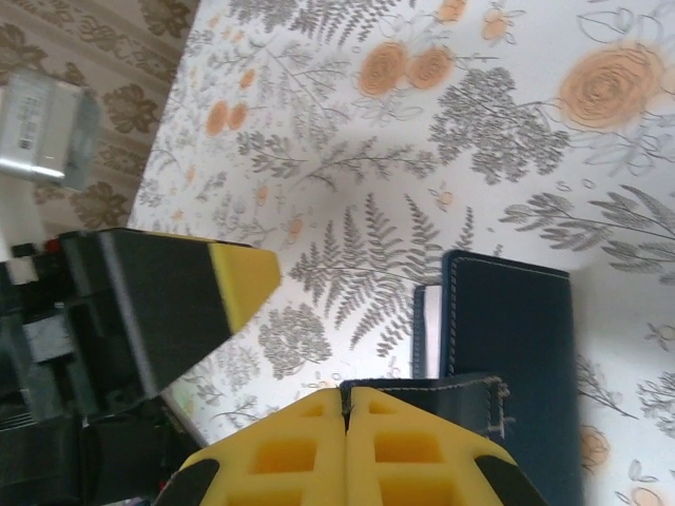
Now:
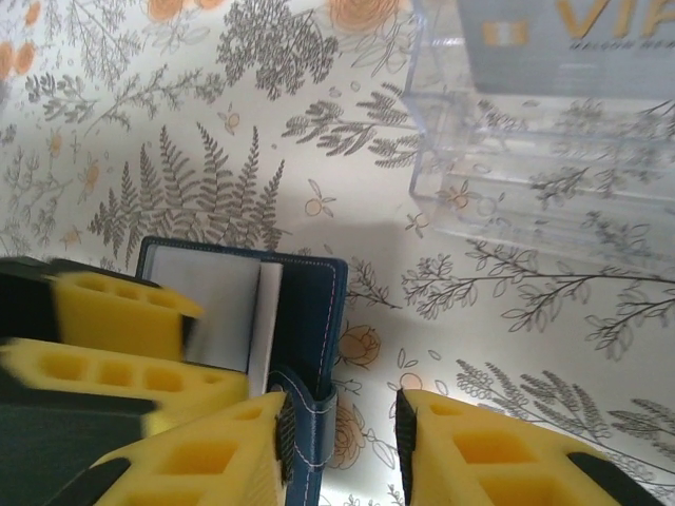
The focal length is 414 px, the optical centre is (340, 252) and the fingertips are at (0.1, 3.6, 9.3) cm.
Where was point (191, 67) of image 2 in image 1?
[401, 142]
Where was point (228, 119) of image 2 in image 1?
[440, 196]
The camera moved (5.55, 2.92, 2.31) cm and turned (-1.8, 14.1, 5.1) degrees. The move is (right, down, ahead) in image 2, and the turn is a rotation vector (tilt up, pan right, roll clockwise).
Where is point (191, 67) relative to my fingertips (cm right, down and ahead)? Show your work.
In image 1: (401, 142)
Lens distortion: small
Without the rotation = (401, 142) rotated by (1.8, -14.1, -5.1) degrees = (288, 128)
Parallax in x = 288 - 191 = 97 px
Pixels from centre = 288 - 340 = -52 px
Depth = (focal length * move right - pixels from centre * move ahead) / parallax = (414 * 5.55 - (-52) * 2.31) / 97 = (2297.7 - (-120.12)) / 97 = 2417.82 / 97 = 24.9 cm
Right of the camera ~ -9.1 cm
Down from the camera ~ -11.3 cm
Offset = (right, down, depth) - fingertips = (-9.1, -11.3, 24.9) - (0.1, 3.6, 9.3) = (-9.2, -14.9, 15.6) cm
If I closed now, would that point be between the fingertips? no
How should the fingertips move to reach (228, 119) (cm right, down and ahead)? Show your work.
In image 1: (440, 196)
Lens distortion: small
Without the rotation = (440, 196) rotated by (1.8, -14.1, -5.1) degrees = (331, 180)
Parallax in x = 331 - 228 = 103 px
Pixels from centre = 331 - 340 = -9 px
Depth = (focal length * move right - pixels from centre * move ahead) / parallax = (414 * 5.55 - (-9) * 2.31) / 103 = (2297.7 - (-20.79)) / 103 = 2318.49 / 103 = 22.5 cm
Right of the camera = (x - centre x) * depth / focal length = (228 - 340) * 22.5 / 414 = -6.1 cm
Down from the camera = (y - centre y) * depth / focal length = (119 - 252) * 22.5 / 414 = -7.2 cm
Offset = (right, down, depth) - fingertips = (-6.1, -7.2, 22.5) - (0.1, 3.6, 9.3) = (-6.2, -10.8, 13.2) cm
If I closed now, would that point be between the fingertips? no
